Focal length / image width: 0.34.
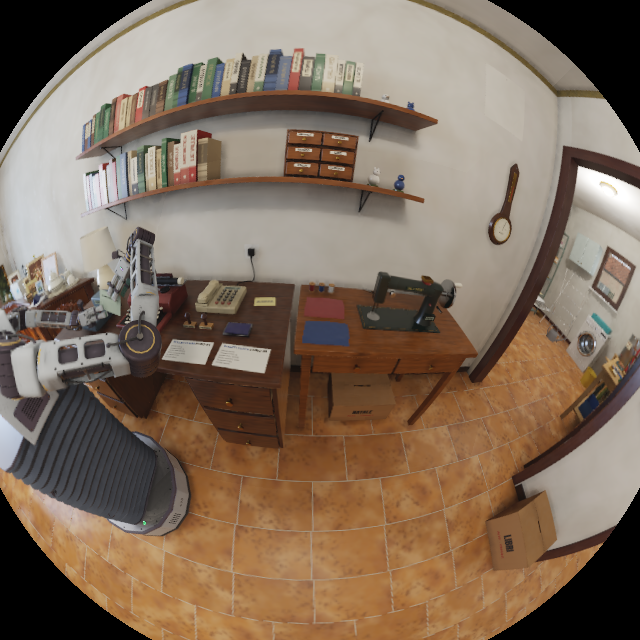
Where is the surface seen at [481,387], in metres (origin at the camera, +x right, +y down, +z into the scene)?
(1.530, 0.639, 1.597)

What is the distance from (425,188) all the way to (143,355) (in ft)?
4.12

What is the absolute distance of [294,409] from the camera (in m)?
1.37

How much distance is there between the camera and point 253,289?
42.66 inches

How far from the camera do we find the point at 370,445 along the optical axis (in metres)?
1.20

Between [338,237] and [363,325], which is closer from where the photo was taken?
[363,325]

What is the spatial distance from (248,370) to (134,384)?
3.391 ft

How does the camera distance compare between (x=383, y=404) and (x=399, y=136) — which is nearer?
(x=399, y=136)

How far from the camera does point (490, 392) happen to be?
1546 mm

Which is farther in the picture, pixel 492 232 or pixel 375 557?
pixel 492 232

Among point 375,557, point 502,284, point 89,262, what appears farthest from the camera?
point 502,284

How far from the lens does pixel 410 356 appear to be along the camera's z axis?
82.0 cm

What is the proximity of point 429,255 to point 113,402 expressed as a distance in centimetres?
218.4

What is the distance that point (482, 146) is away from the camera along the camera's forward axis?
66.0 cm

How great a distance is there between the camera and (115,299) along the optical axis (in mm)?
528

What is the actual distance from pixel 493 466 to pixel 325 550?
1.29m

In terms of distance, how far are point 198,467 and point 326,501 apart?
76.2 centimetres

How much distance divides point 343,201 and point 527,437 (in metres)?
2.39

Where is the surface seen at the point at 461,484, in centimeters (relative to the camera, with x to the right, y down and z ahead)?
(92.9, 108.0, 92.1)

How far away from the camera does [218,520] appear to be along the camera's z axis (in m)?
0.71

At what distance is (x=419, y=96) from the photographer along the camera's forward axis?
1.816 feet

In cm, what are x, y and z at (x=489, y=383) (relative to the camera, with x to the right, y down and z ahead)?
(167.9, 62.9, 163.5)

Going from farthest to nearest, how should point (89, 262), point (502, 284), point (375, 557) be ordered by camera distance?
point (502, 284) > point (89, 262) > point (375, 557)
